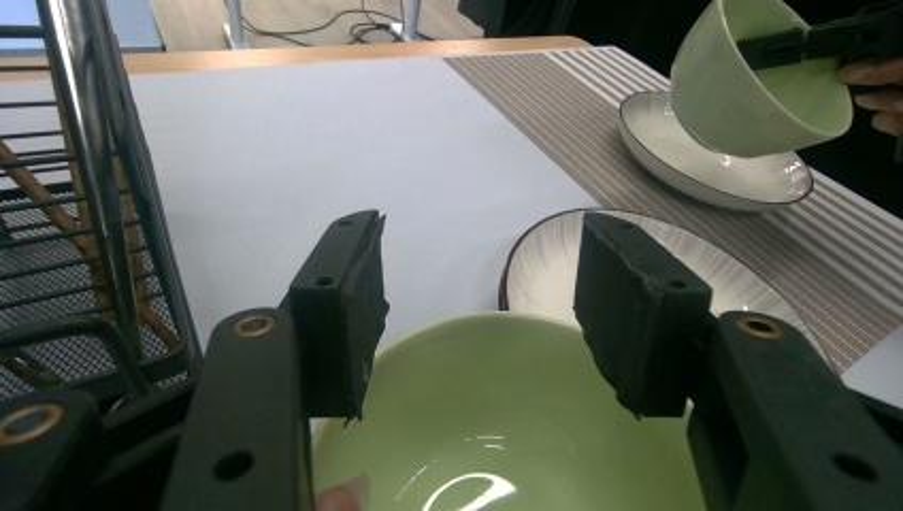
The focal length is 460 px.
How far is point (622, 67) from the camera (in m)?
0.61
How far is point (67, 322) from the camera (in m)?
0.07
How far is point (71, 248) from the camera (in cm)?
24.5
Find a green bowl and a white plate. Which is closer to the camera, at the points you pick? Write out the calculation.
Green bowl: pixel (497, 431), depth ≈ 18.2 cm
White plate: pixel (761, 184), depth ≈ 42.1 cm
Depths: 18.2 < 42.1
Answer: green bowl
